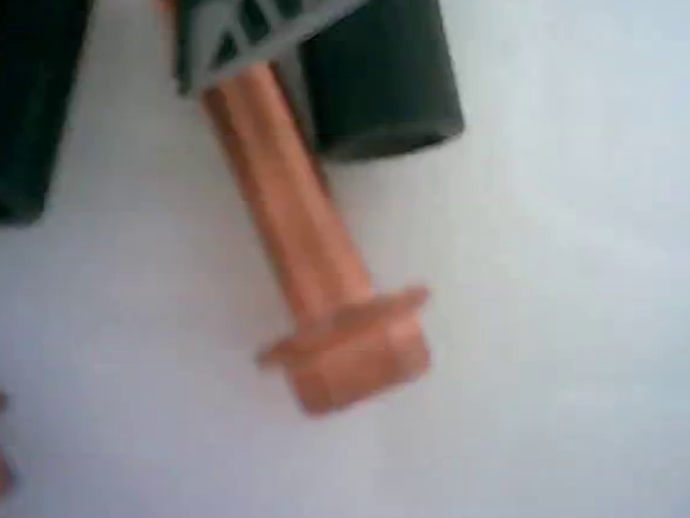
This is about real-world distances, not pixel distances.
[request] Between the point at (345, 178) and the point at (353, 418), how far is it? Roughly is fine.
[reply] 3 in
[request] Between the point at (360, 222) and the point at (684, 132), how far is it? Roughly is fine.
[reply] 4 in
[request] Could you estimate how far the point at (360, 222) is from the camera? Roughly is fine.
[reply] 6 in
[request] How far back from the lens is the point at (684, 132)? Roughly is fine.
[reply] 6 in
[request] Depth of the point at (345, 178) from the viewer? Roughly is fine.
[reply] 6 in
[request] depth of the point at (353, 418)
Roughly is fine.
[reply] 7 in
